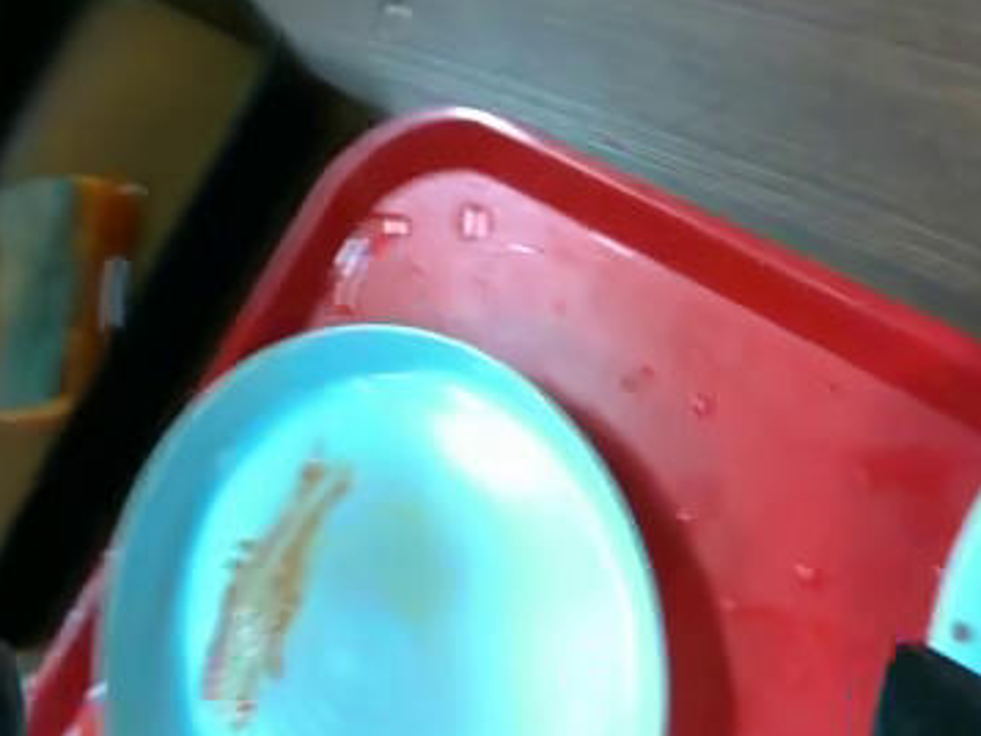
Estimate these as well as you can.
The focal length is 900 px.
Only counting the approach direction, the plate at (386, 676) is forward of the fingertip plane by 12.0 cm.
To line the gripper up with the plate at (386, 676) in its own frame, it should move 1.8 cm to the left and 11.6 cm down.
